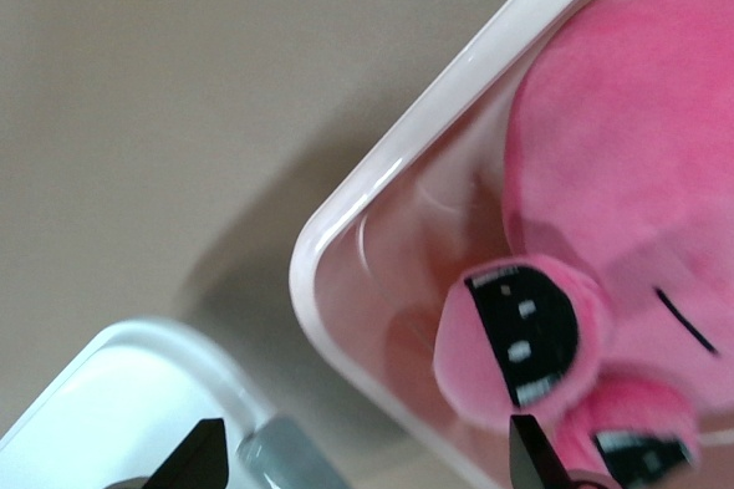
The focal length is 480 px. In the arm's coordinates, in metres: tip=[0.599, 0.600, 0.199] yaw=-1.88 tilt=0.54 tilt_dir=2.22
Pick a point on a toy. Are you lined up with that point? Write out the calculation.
Toy: pixel (646, 162)
Where the gripper would land: (473, 198)
Gap right in the image ≈ 0.075 m
Gap up in the image ≈ 0.078 m
Image right, in the arm's axes = (cos(yaw), sin(yaw)) = (cos(-1.88), sin(-1.88)) = (-0.304, -0.953)
Image up, in the arm's axes = (-sin(yaw), cos(yaw)) = (0.953, -0.304)
Move = gap right × image right + gap up × image up = 0.075 × (-0.304, -0.953) + 0.078 × (0.953, -0.304) = (0.052, -0.095) m
Target = tip + move = (0.599, 0.600) + (0.052, -0.095) = (0.651, 0.505) m
Distance to move = √(0.052² + (-0.095)²) = 0.108 m
Lined up (within 0.02 m)? 0.108 ≥ 0.02, so no
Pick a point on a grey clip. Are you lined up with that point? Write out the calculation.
Grey clip: pixel (297, 478)
Where the gripper would land: (473, 198)
Gap right in the image ≈ -0.067 m
Gap up in the image ≈ -0.120 m
Image right, in the arm's axes = (cos(yaw), sin(yaw)) = (cos(-1.88), sin(-1.88)) = (-0.304, -0.953)
Image up, in the arm's axes = (-sin(yaw), cos(yaw)) = (0.953, -0.304)
Move = gap right × image right + gap up × image up = -0.067 × (-0.304, -0.953) + (-0.120) × (0.953, -0.304) = (-0.094, 0.100) m
Target = tip + move = (0.599, 0.600) + (-0.094, 0.100) = (0.505, 0.700) m
Distance to move = √((-0.094)² + 0.100²) = 0.137 m
Lined up (within 0.02 m)? 0.137 ≥ 0.02, so no
